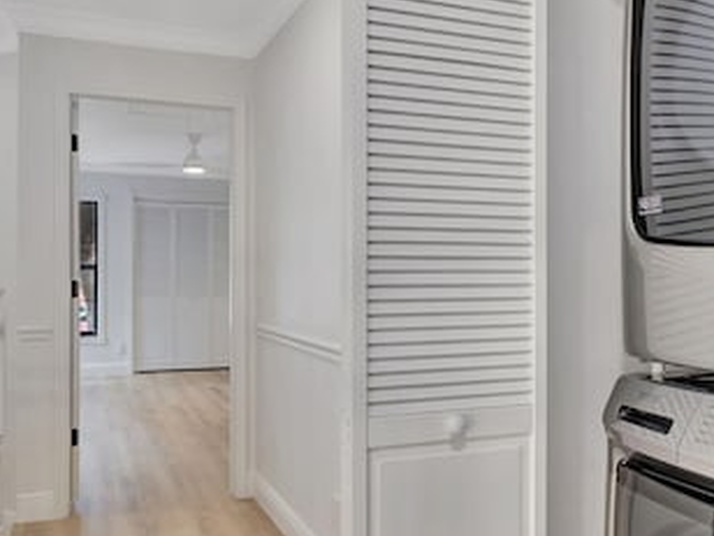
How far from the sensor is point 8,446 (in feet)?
10.6

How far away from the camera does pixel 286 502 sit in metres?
3.03

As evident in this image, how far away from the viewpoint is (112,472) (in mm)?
3955

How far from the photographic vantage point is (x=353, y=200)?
1.29m

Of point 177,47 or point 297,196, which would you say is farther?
point 177,47

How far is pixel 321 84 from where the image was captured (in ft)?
8.60

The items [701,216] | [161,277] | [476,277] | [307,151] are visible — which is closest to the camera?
[701,216]

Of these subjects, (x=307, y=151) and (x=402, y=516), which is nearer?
(x=402, y=516)

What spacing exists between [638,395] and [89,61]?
9.68 ft

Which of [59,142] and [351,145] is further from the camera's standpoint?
[59,142]

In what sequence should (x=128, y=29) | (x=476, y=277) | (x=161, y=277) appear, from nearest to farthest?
(x=476, y=277) → (x=128, y=29) → (x=161, y=277)

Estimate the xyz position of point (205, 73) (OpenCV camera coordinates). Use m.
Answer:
(-0.78, -0.99, 3.48)

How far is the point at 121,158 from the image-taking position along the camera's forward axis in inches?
265

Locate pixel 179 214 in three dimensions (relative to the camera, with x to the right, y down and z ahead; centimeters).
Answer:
(-206, -62, 784)

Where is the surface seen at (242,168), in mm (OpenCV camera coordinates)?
(-600, -516, 3530)

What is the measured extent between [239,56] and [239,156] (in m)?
0.51

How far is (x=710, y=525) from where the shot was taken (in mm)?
1090

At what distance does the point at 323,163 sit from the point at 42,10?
5.26ft

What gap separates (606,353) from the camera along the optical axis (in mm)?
1566

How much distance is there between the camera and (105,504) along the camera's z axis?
3.41 metres

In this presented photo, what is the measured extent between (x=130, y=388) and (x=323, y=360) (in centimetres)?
460

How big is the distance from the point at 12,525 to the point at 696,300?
312 cm

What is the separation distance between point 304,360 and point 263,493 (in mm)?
937
